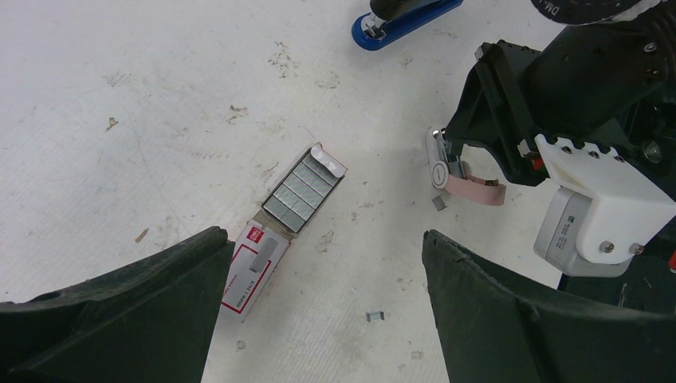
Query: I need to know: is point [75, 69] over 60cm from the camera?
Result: Nope.
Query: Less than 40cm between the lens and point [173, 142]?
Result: Yep.
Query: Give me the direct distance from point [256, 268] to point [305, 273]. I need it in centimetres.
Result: 4.5cm.
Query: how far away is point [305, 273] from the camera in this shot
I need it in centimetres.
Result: 28.1cm.
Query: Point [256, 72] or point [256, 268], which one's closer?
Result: Point [256, 268].
